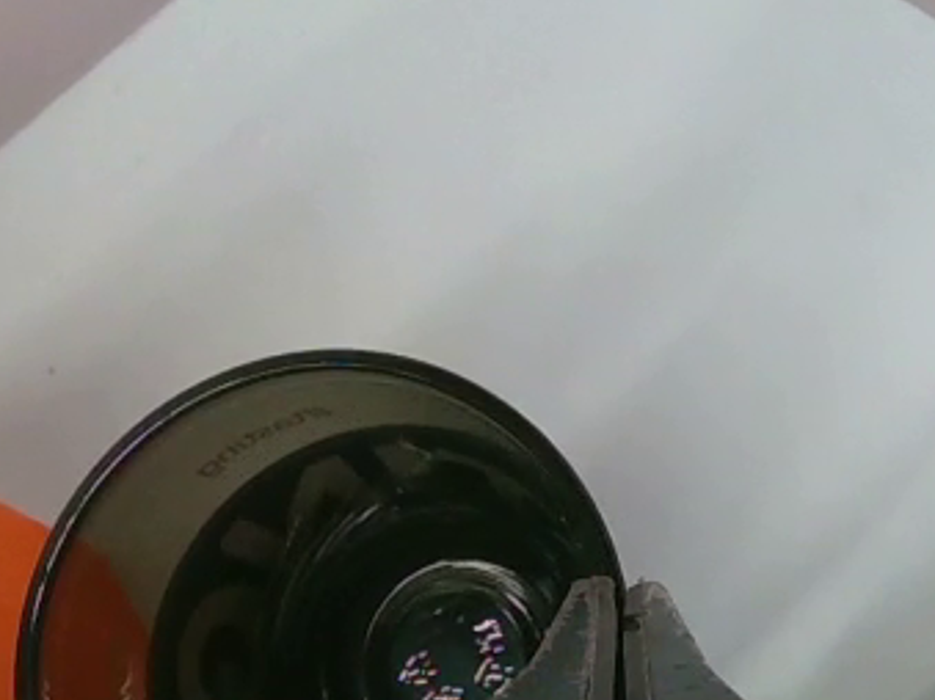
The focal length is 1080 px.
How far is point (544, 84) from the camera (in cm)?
40.3
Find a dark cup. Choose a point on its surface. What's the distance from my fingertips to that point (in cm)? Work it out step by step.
Where the fingertips would meet: at (621, 606), depth ~ 14.9 cm
Dark cup: at (315, 560), depth ~ 20.1 cm
Forward = object depth - fingertip depth = 20.1 - 14.9 = 5.2 cm
Right of the fingertips ~ -5.7 cm
Down from the fingertips ~ -0.2 cm
Distance = sqrt(forward**2 + right**2 + down**2) = sqrt(5.2**2 + (-5.7)**2 + (-0.2)**2) = 7.7 cm
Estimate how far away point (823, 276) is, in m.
0.364
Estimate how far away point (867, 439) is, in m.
0.343
